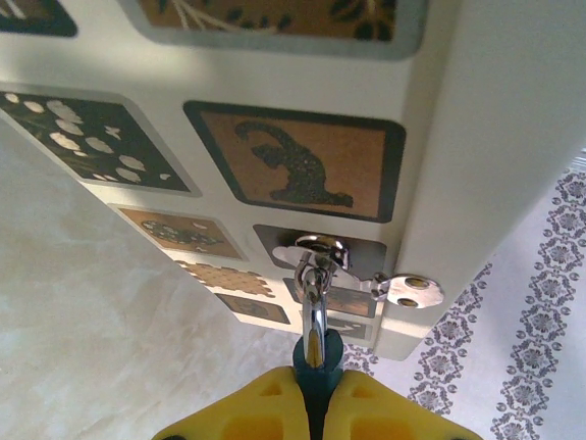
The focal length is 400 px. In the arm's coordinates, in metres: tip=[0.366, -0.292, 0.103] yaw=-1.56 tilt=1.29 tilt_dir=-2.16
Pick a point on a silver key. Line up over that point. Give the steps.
Silver key: pixel (315, 306)
Going straight down, the gripper lands at: (22, 283)
Gap right in the image ~ 0.010 m
Gap up in the image ~ 0.025 m (measured parallel to the ground, though from here the point appears below the landing spot)
Image right, in the arm's axes = (cos(yaw), sin(yaw)) = (cos(-1.56), sin(-1.56)) = (0.011, -1.000)
Image up, in the arm's axes = (-sin(yaw), cos(yaw)) = (1.000, 0.011)
Move = gap right * image right + gap up * image up = 0.010 * (0.011, -1.000) + 0.025 * (1.000, 0.011) = (0.025, -0.010) m
New position = tip + move = (0.366, -0.292) + (0.025, -0.010) = (0.391, -0.302) m
Length of the move = sqrt(0.025**2 + (-0.010)**2) = 0.027 m
Lined up before the move (within 0.02 m)? 0.027 >= 0.02, so no
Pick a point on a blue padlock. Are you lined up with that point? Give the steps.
Blue padlock: pixel (322, 357)
Going straight down, the gripper lands at: (22, 283)
Gap right in the image ~ 0.003 m
Gap up in the image ~ 0.018 m (measured parallel to the ground, though from here the point appears below the landing spot)
Image right, in the arm's axes = (cos(yaw), sin(yaw)) = (cos(-1.56), sin(-1.56)) = (0.011, -1.000)
Image up, in the arm's axes = (-sin(yaw), cos(yaw)) = (1.000, 0.011)
Move = gap right * image right + gap up * image up = 0.003 * (0.011, -1.000) + 0.018 * (1.000, 0.011) = (0.018, -0.003) m
New position = tip + move = (0.366, -0.292) + (0.018, -0.003) = (0.384, -0.295) m
Length of the move = sqrt(0.018**2 + (-0.003)**2) = 0.018 m
Lined up (within 0.02 m)? 0.018 < 0.02, so yes
